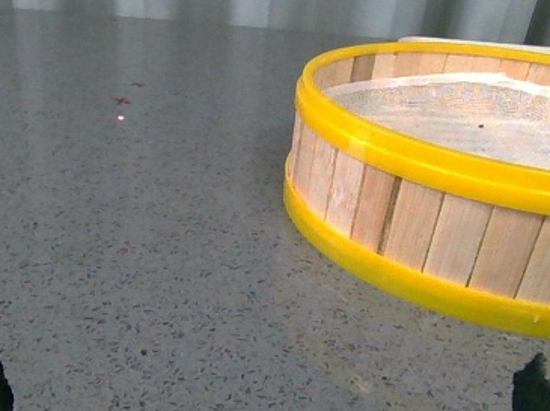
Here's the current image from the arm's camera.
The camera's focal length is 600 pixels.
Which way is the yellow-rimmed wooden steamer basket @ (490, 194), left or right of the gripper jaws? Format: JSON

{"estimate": "right"}

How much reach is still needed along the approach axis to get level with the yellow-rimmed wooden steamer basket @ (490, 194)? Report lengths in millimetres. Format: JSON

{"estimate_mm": 121}

